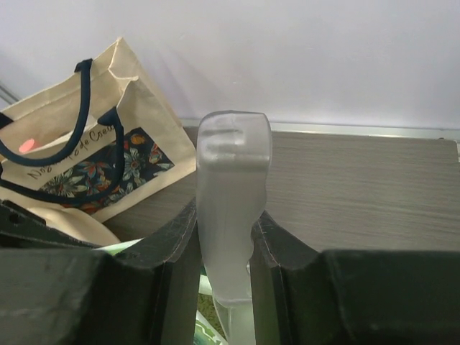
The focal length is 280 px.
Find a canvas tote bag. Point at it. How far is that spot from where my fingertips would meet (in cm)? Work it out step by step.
Where the fingertips would meet: pixel (225, 206), depth: about 14.9 cm
Canvas tote bag: pixel (118, 156), depth: about 45.6 cm
Forward = object depth - fingertip depth = 45.6 - 14.9 = 30.7 cm
Right of the fingertips: about -17.9 cm
Down from the fingertips: about -4.4 cm
Straight-line distance = sqrt(forward^2 + right^2 + down^2) = sqrt(30.7^2 + (-17.9)^2 + (-4.4)^2) = 35.8 cm
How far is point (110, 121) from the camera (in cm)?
41.5
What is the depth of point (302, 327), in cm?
4.9
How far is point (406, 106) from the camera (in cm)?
50.7
